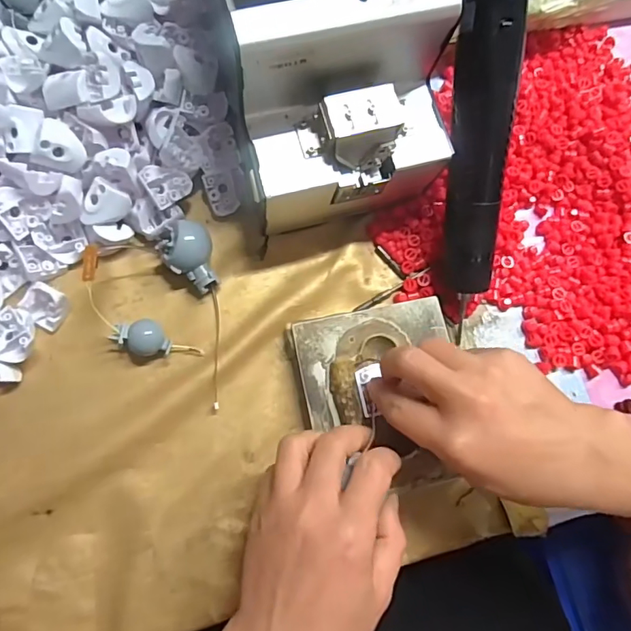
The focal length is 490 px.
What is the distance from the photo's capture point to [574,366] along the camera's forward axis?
1.206 ft

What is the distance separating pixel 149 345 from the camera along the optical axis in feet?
1.069

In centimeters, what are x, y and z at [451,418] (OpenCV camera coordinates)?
(6.7, 5.0, 25.6)

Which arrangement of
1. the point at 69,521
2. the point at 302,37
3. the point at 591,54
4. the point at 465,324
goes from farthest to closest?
the point at 591,54 > the point at 465,324 > the point at 69,521 > the point at 302,37

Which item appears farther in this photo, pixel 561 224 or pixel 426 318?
pixel 561 224

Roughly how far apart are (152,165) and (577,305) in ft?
1.079

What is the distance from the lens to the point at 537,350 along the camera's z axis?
1.216ft

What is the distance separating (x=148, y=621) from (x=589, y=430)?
0.282 meters

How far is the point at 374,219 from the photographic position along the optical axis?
14.49 inches

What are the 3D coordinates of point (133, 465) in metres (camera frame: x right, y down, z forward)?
(-0.121, 0.097, 0.331)

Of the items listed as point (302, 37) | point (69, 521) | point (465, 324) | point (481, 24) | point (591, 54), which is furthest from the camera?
point (591, 54)

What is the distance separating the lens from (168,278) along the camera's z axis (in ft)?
1.152

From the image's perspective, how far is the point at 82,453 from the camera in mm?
329

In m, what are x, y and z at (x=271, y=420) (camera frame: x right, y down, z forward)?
(-0.031, 0.070, 0.344)

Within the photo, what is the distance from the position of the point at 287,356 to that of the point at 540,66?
324 mm

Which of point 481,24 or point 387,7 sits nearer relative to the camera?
point 387,7

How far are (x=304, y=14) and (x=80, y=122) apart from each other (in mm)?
172

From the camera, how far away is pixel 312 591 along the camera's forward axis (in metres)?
0.239

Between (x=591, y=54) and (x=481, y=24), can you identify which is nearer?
(x=481, y=24)

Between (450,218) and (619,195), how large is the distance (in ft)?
0.531

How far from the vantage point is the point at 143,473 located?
0.331 m

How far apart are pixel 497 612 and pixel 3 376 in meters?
0.415

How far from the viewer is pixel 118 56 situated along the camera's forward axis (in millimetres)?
324
